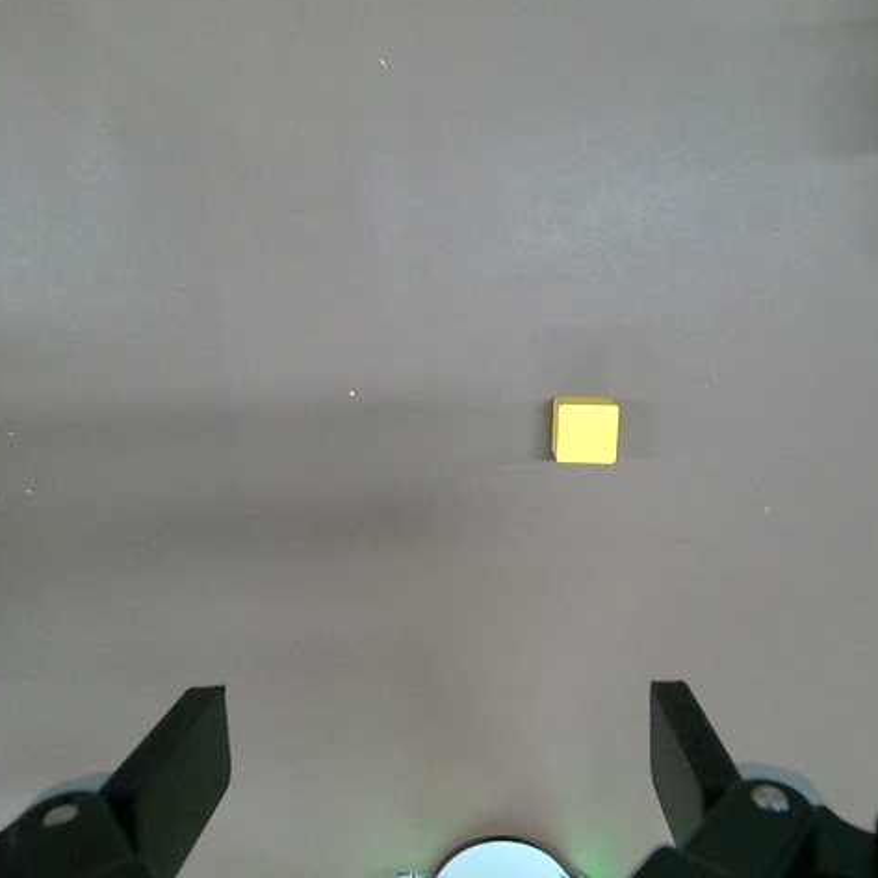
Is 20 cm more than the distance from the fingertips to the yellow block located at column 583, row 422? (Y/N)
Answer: N
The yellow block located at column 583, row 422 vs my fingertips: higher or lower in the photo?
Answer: higher
